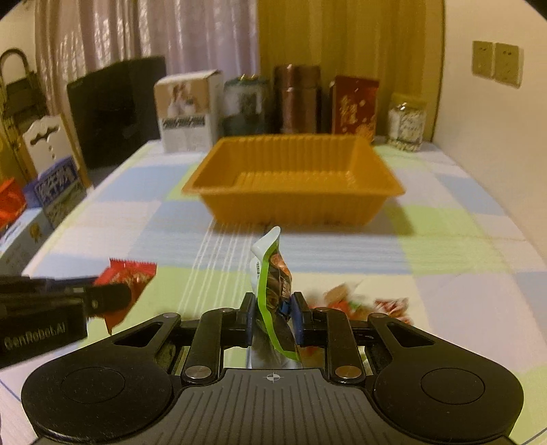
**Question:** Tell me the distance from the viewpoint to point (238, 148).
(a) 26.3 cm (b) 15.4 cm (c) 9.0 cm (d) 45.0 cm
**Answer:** (d)

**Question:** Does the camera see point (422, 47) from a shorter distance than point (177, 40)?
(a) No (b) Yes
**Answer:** (b)

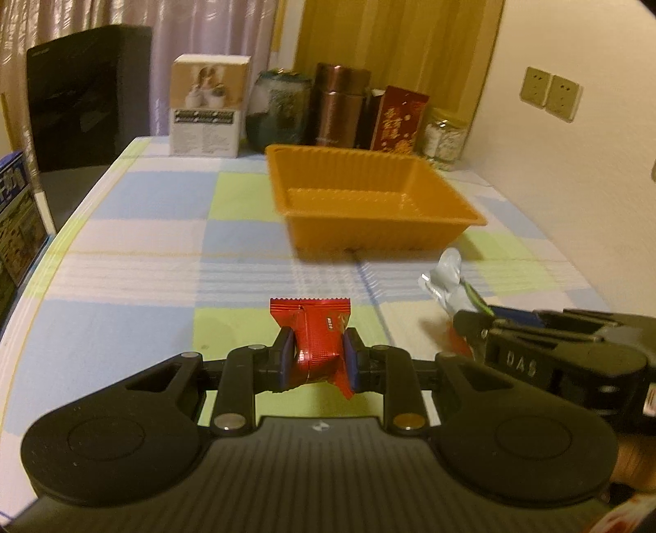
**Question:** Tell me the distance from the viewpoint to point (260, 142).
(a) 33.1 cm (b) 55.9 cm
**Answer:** (b)

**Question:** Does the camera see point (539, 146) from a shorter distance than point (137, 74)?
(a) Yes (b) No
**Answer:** (a)

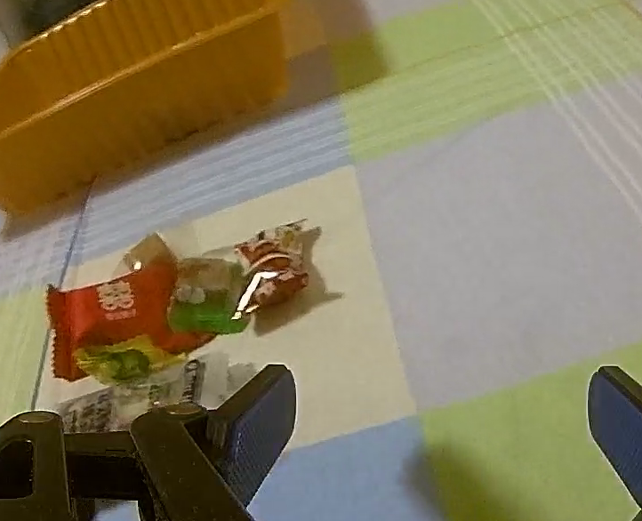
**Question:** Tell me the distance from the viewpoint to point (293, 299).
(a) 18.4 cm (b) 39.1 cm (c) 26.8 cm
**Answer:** (c)

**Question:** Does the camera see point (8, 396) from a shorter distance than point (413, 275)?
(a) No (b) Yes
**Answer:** (a)

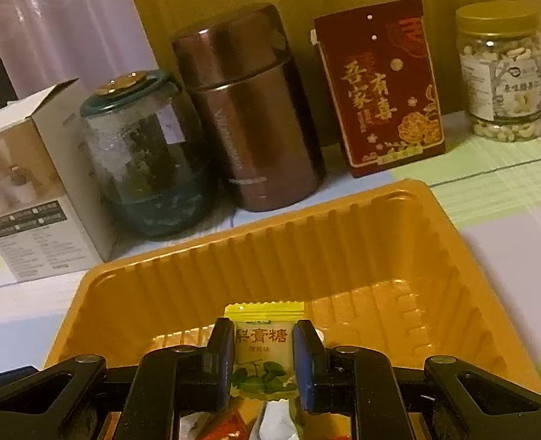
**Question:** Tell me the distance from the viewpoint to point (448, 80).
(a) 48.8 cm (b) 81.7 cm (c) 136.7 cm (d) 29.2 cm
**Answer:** (a)

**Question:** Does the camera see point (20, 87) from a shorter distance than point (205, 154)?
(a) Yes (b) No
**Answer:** (b)

